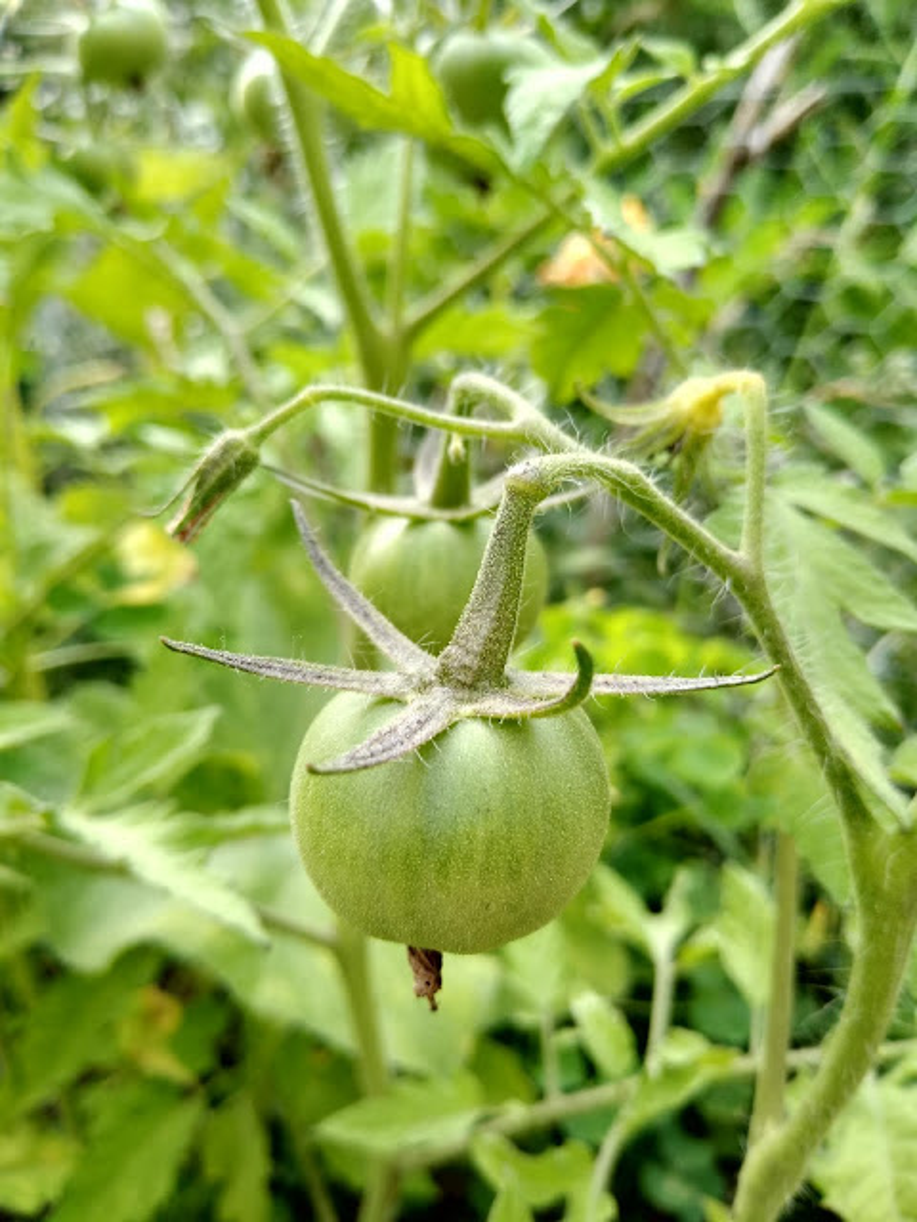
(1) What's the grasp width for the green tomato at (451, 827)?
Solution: 3.0 centimetres
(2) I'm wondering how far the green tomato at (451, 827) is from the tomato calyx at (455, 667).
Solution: 1.8 centimetres
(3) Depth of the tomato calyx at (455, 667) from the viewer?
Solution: 16.6 centimetres
